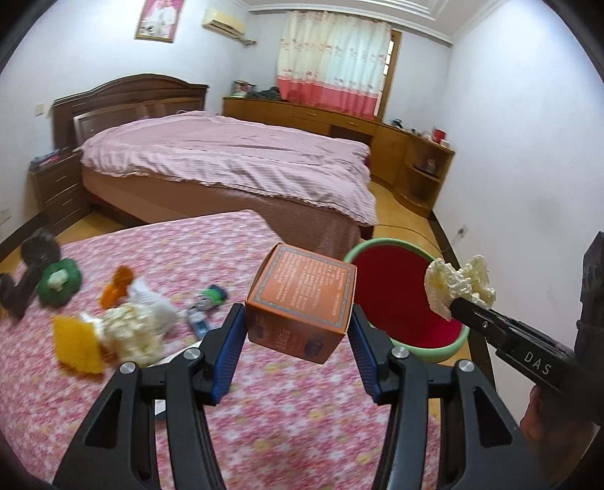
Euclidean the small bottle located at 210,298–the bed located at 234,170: 773 mm
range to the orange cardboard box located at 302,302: 104 mm
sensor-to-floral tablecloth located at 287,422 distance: 172 mm
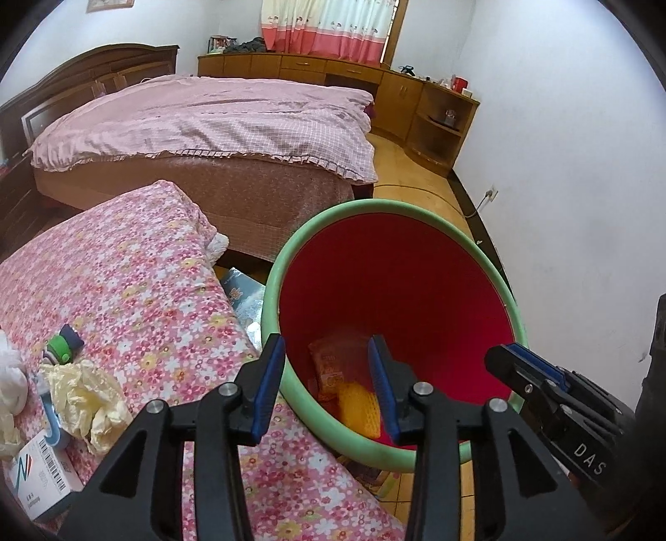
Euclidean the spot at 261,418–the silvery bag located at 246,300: 397 mm
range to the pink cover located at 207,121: 636 mm
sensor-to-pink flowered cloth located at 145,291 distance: 168 mm
